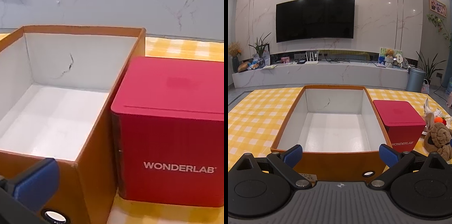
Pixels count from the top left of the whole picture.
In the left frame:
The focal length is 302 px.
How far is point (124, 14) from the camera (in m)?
1.862
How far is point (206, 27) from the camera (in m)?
1.815
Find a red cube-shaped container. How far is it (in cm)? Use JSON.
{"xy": [182, 140], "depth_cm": 25.4}
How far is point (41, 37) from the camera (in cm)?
46.4
